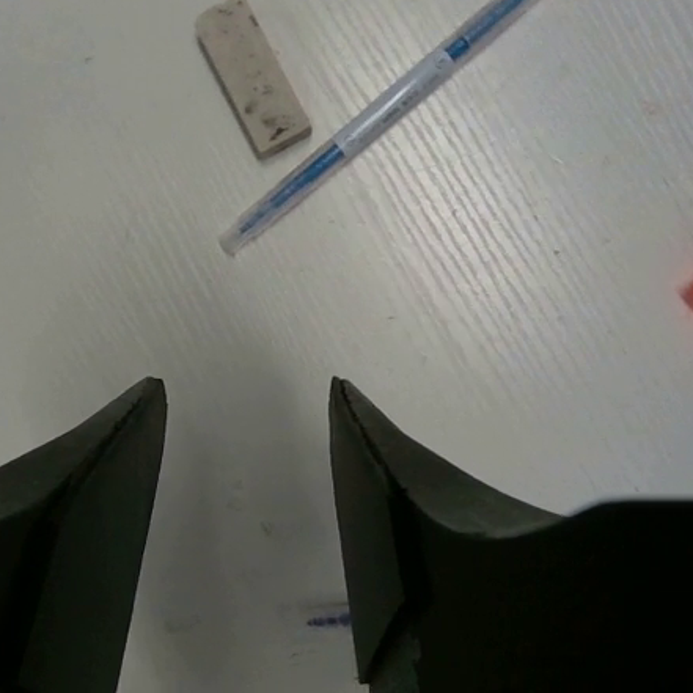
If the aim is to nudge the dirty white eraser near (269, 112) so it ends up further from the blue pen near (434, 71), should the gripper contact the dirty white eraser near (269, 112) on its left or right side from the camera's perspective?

right

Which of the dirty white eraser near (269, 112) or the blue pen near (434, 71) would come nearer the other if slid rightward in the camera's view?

the dirty white eraser

